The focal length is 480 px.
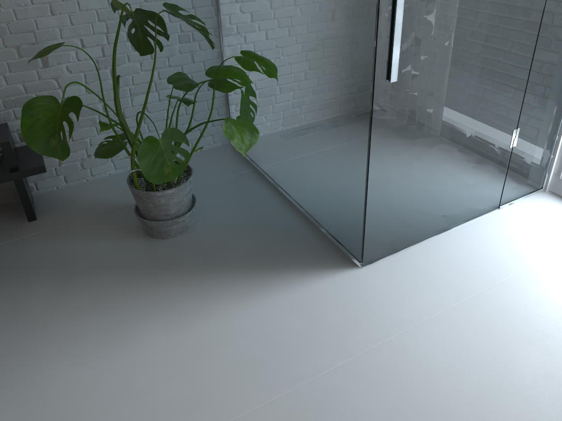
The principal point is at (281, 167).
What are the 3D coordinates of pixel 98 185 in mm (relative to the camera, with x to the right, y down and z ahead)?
(-1036, 104, 2753)

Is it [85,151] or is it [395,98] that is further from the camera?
[85,151]

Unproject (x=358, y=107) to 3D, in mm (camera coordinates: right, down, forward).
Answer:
(286, -220, 1785)

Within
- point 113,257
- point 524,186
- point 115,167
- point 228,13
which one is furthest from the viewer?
point 115,167

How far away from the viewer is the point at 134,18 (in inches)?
84.1

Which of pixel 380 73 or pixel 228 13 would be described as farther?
pixel 228 13

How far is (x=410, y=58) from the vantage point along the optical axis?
170 cm

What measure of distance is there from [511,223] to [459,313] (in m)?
0.70

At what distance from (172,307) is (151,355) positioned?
0.23 meters

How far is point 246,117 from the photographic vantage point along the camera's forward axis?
1.93 m

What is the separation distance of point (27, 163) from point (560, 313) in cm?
242

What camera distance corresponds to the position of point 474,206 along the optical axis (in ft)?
7.57

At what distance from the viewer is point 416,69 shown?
1.74m

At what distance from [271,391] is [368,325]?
444mm

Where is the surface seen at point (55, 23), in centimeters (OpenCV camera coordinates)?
(-110, -71, 238)

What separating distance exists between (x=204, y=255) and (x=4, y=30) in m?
1.42

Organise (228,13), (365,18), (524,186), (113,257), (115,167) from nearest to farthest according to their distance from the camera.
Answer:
(365,18), (113,257), (524,186), (228,13), (115,167)

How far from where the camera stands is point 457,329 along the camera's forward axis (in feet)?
5.82

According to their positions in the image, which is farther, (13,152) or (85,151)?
(85,151)

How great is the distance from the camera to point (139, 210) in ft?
7.52

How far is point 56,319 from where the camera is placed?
1.89m

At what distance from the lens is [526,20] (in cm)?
192

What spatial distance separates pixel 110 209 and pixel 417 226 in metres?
1.55
